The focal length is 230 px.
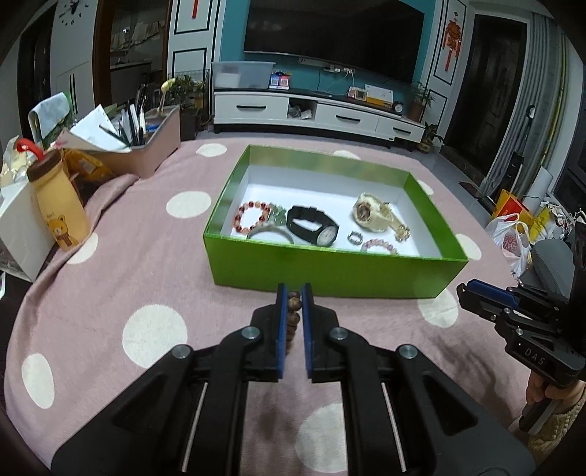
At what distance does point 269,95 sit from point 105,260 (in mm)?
1727

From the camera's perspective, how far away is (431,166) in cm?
193.3

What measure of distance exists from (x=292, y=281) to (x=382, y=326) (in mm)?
109

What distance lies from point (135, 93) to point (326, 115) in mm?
2866

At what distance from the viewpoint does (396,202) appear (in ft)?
1.25

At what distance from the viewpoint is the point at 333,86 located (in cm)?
180.3

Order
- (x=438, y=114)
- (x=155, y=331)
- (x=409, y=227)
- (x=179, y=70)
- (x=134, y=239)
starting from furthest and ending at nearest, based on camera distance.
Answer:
1. (x=438, y=114)
2. (x=179, y=70)
3. (x=409, y=227)
4. (x=134, y=239)
5. (x=155, y=331)

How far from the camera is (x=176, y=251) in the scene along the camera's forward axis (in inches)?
9.75

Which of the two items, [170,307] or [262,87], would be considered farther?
[262,87]

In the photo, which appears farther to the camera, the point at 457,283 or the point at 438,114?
the point at 438,114

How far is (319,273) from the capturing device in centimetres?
20.3

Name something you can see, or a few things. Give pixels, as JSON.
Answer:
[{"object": "brown wooden bead bracelet", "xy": [293, 303]}, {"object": "pale pink bead bracelet", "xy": [378, 243]}]

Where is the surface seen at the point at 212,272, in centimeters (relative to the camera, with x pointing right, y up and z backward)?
(-7.9, -4.0, -21.0)

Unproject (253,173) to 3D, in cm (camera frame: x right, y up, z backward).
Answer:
(-6.5, 9.6, -35.6)

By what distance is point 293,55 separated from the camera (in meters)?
1.51

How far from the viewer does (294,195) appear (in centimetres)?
36.0

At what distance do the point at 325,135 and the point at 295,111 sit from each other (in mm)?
354

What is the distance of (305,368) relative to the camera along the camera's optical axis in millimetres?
173
